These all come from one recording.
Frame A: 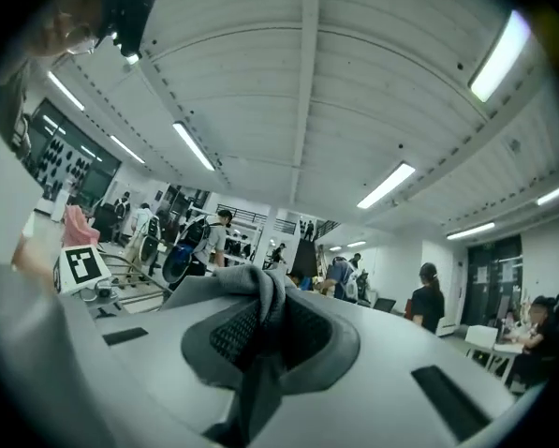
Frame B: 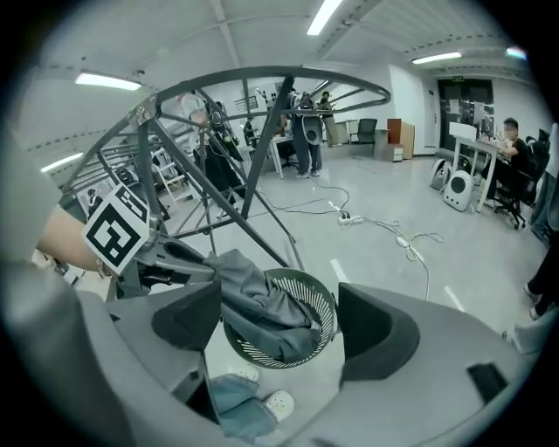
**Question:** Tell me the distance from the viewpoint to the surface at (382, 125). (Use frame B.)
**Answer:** 242 cm

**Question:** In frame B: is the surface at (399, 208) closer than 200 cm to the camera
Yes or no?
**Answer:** yes

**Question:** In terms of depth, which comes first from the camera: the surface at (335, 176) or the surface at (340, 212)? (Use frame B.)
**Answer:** the surface at (340, 212)

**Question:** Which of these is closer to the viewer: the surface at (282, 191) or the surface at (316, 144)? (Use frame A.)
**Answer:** the surface at (316, 144)

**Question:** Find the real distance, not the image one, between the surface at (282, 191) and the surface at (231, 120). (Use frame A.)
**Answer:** 201 cm

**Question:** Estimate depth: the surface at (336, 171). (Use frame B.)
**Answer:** 228 cm

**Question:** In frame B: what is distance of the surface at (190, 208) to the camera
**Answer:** 227 cm

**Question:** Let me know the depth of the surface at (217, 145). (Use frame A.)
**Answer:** 229 cm

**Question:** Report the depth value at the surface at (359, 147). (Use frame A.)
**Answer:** 160 cm

